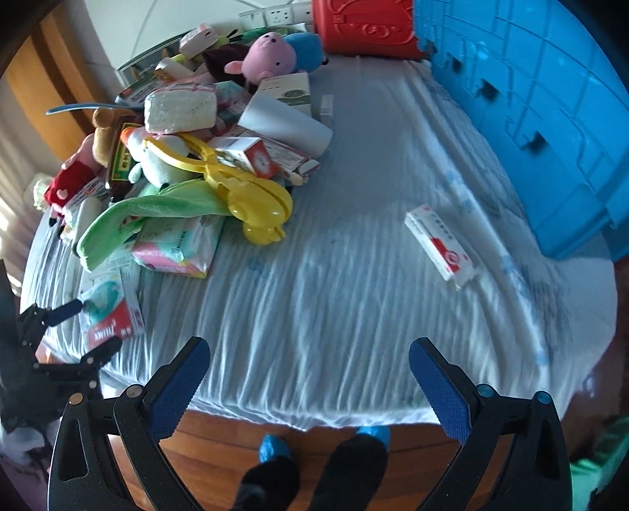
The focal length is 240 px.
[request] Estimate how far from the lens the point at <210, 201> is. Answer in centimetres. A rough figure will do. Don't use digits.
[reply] eighteen centimetres
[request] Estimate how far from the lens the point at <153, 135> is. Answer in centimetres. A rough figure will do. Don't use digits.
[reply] twenty-one centimetres
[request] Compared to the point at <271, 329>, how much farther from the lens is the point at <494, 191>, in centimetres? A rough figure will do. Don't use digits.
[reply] four centimetres
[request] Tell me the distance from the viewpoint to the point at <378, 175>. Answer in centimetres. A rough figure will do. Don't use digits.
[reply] twenty-five centimetres
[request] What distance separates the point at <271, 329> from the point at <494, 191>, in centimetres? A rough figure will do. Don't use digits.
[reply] thirty-one centimetres
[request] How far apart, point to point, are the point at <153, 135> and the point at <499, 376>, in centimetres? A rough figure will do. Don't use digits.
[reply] forty-four centimetres
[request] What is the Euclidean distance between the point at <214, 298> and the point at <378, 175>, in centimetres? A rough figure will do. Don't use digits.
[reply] twenty-one centimetres
